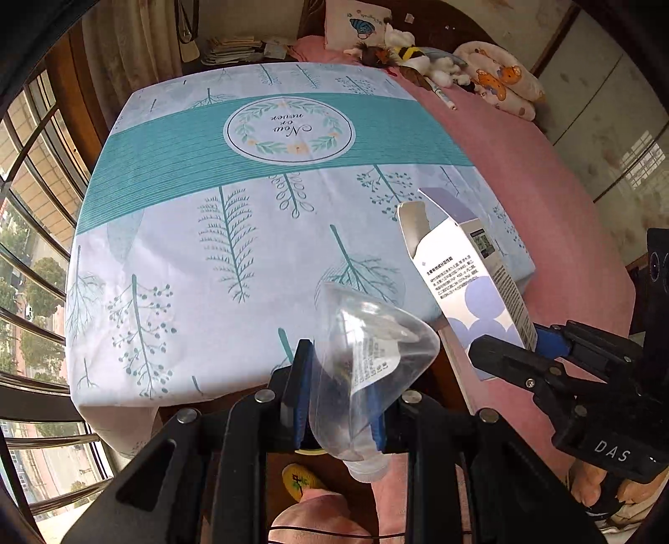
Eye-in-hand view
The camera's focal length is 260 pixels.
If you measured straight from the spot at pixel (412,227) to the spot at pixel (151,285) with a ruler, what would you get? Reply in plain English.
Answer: They're about 24.0 centimetres apart.
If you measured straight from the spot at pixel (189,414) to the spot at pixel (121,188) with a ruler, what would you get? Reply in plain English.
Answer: They're about 34.5 centimetres apart.
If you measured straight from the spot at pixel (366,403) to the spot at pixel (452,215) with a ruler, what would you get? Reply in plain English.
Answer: They're about 9.8 centimetres apart.
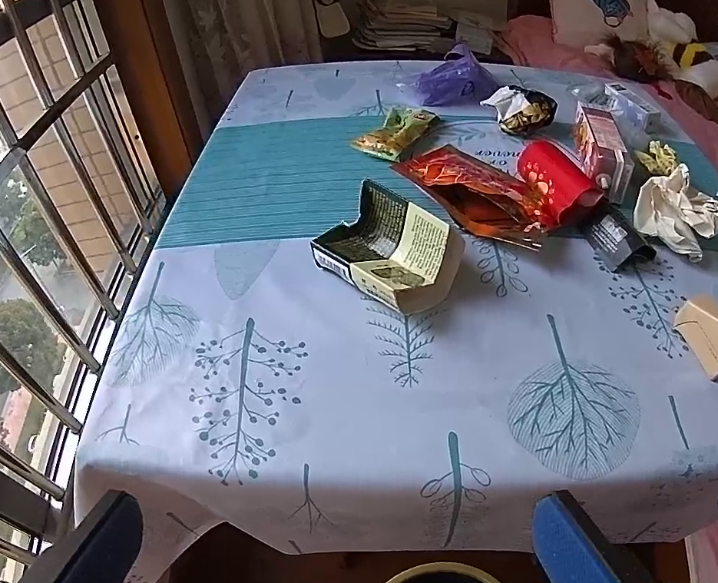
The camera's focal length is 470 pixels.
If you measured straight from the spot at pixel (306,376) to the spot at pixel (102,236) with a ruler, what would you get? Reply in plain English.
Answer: They're about 66.3 centimetres apart.
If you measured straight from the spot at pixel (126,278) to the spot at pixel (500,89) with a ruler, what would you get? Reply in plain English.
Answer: They're about 74.9 centimetres apart.
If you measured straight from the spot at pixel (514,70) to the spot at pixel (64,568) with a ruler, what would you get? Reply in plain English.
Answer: They're about 78.5 centimetres apart.
